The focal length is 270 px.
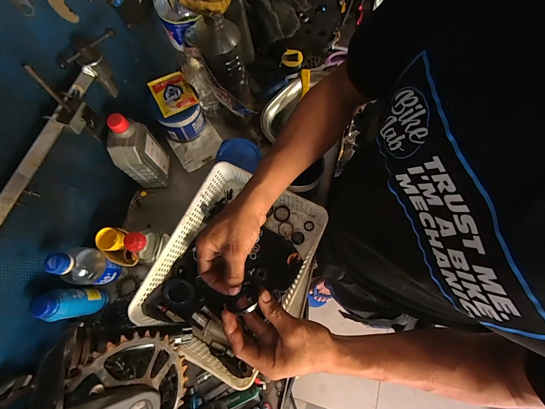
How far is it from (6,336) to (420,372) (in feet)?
1.893

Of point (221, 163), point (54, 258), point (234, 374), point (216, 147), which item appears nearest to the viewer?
point (54, 258)

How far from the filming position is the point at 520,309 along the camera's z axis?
19.6 cm

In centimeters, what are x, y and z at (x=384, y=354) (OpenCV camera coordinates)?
(14.1, 19.0, 34.3)

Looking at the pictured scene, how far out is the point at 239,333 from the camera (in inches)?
13.18

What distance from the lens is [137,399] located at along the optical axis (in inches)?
10.02

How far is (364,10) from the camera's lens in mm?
739

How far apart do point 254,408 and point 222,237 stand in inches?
13.15

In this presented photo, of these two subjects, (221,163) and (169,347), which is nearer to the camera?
(169,347)

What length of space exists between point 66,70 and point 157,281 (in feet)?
1.207

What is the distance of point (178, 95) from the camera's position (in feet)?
1.886

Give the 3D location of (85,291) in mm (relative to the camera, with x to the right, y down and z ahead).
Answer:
(-337, 157, 489)

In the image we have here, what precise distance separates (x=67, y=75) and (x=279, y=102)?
0.414m

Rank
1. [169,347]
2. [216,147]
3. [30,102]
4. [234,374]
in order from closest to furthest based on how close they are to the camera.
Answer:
1. [169,347]
2. [30,102]
3. [234,374]
4. [216,147]

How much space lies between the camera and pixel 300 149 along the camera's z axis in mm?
397

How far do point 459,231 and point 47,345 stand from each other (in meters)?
0.640

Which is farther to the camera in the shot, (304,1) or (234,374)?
(304,1)

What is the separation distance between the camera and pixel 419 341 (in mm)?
360

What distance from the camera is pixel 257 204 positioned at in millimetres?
357

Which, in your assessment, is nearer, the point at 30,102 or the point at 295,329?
the point at 295,329

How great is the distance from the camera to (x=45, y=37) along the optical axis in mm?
371

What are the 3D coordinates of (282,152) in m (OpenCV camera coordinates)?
(0.014, -0.074, 0.385)

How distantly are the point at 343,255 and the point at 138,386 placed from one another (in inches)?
12.45
